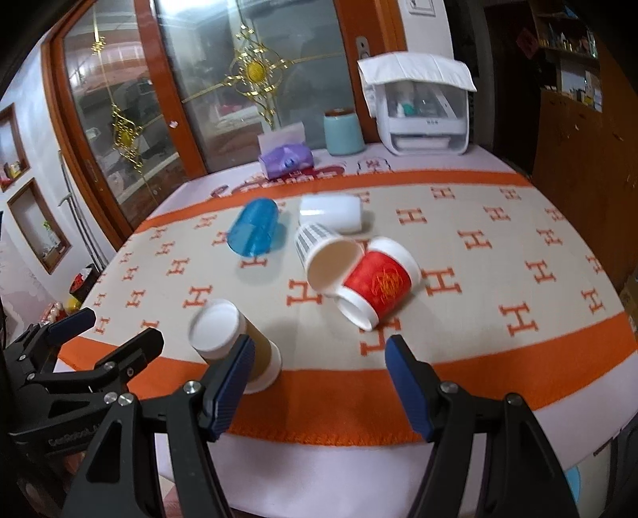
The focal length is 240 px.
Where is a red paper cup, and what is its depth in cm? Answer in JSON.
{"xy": [386, 274], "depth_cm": 22.8}
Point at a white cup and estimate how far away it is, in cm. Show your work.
Location: (335, 211)
Opposite edges: (299, 213), (361, 213)
Size in the image = 361 - 299 = 62 px
Physical size: about 9.1 cm
Depth = focal length * physical size / size in the image = 240 * 9.1 / 62 = 35.2 cm
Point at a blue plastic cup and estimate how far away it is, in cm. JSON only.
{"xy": [251, 232], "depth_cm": 35.5}
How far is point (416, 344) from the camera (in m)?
0.229
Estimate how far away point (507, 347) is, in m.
0.195
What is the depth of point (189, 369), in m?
0.253
